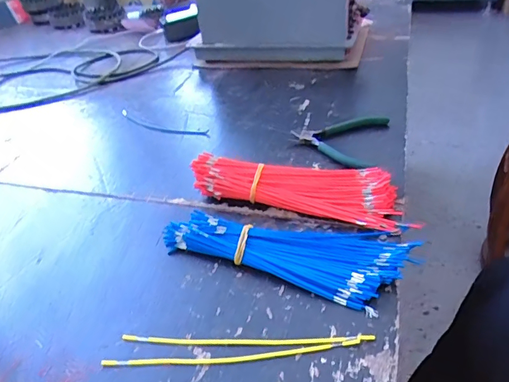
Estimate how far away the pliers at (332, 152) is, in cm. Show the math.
Edges: (295, 137), (389, 119)
True size across the view ≈ 14.0 cm
Size in the image = √((389 - 295)² + (137 - 119)²) = 96 px
Focal length ≈ 440 px
Distance from the camera = focal length × true size / size in the image = 440 × 14.0 / 96 = 64.2 cm
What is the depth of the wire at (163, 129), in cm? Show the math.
Edges: (122, 114), (209, 135)
True size across the view ≈ 15.5 cm
Size in the image = √((209 - 122)² + (135 - 114)²) = 89 px
Distance from the camera = focal length × true size / size in the image = 440 × 15.5 / 89 = 76.6 cm
